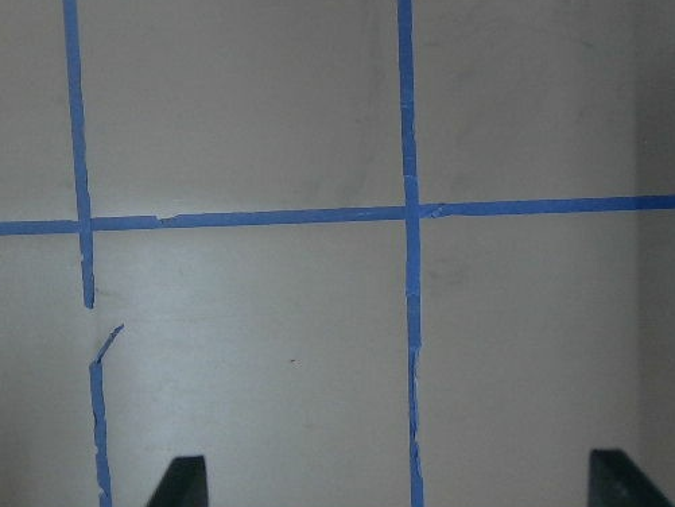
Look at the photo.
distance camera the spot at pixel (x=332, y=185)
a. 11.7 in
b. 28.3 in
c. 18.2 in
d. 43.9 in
c. 18.2 in

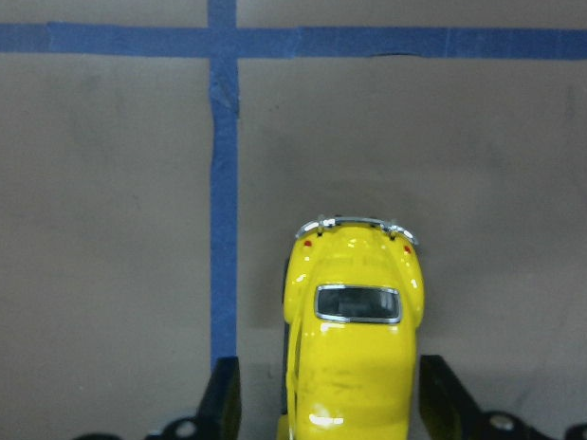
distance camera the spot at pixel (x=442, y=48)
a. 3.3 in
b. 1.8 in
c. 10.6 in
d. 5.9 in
d. 5.9 in

